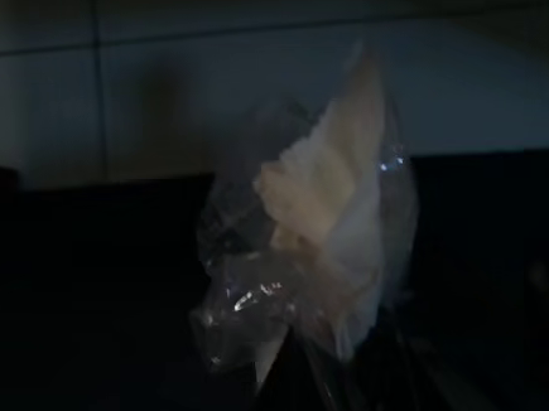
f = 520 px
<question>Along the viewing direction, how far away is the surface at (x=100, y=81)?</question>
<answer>67.0 centimetres</answer>
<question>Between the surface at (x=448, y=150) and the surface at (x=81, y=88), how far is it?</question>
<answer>46.4 centimetres</answer>
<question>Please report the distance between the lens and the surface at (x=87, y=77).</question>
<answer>67.3 centimetres</answer>
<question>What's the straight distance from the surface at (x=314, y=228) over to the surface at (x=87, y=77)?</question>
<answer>64.3 centimetres</answer>
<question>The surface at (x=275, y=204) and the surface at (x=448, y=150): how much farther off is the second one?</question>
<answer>49.8 centimetres</answer>
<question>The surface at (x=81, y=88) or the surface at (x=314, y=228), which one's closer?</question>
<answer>The surface at (x=314, y=228)</answer>
